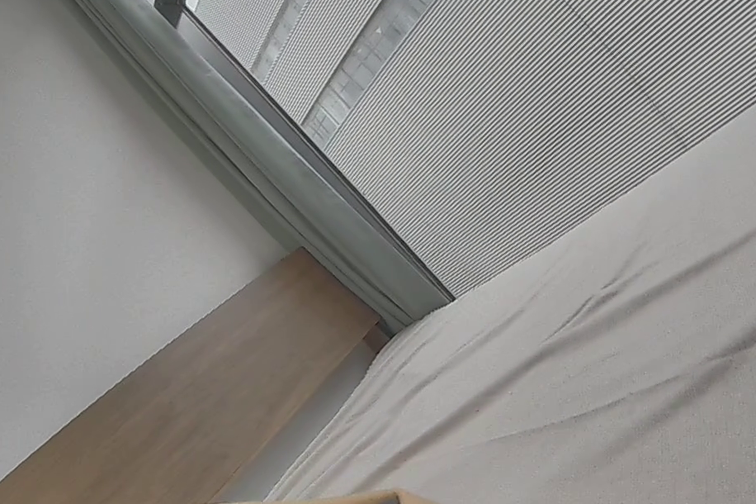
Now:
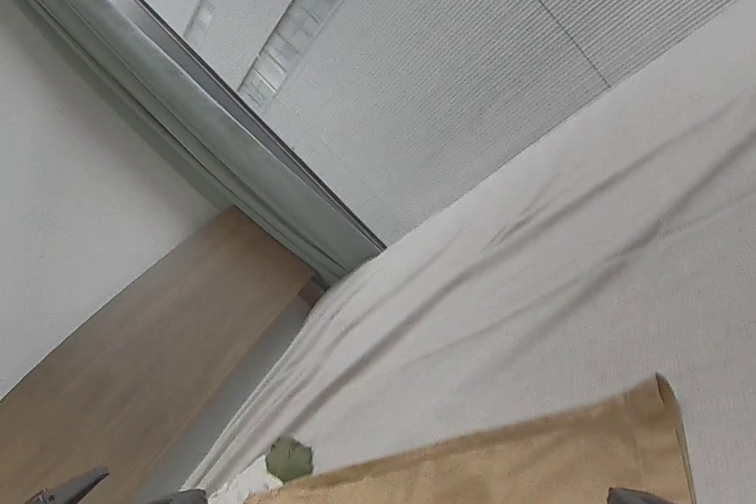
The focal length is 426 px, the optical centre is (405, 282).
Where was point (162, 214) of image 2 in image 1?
[233, 252]
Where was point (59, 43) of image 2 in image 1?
[135, 79]
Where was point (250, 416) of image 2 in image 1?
[311, 464]
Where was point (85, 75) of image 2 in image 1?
[161, 112]
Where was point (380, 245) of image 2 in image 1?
[447, 295]
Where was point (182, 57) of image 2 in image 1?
[254, 97]
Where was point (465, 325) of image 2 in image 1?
[552, 408]
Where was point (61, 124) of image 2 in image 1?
[136, 159]
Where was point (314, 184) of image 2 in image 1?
[383, 231]
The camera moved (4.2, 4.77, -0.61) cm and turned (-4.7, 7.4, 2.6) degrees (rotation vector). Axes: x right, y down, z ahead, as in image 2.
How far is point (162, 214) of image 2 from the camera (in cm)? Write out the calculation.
Same point in image 1: (233, 252)
Lens distortion: too large to triangulate
Depth: about 131.6 cm
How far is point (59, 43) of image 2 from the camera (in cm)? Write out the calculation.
Same point in image 1: (135, 79)
Lens distortion: too large to triangulate
Depth: about 122.5 cm
